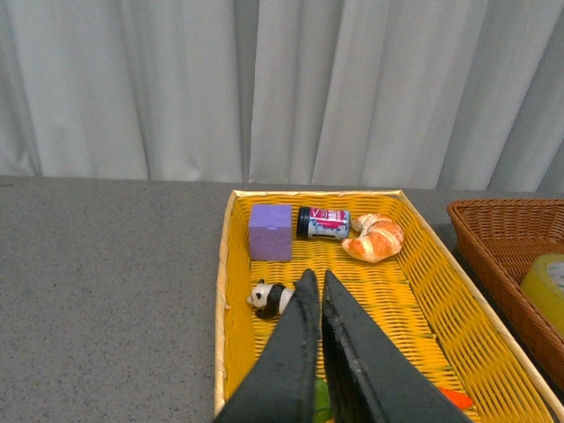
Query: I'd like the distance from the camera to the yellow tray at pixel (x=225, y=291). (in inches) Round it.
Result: 15 inches
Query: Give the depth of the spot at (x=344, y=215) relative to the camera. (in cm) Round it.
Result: 54 centimeters
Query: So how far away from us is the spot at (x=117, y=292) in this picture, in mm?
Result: 453 millimeters
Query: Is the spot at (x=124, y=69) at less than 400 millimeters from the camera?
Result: no
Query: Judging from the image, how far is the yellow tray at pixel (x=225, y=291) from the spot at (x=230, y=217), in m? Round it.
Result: 0.15 meters
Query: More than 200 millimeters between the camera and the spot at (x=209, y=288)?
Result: yes
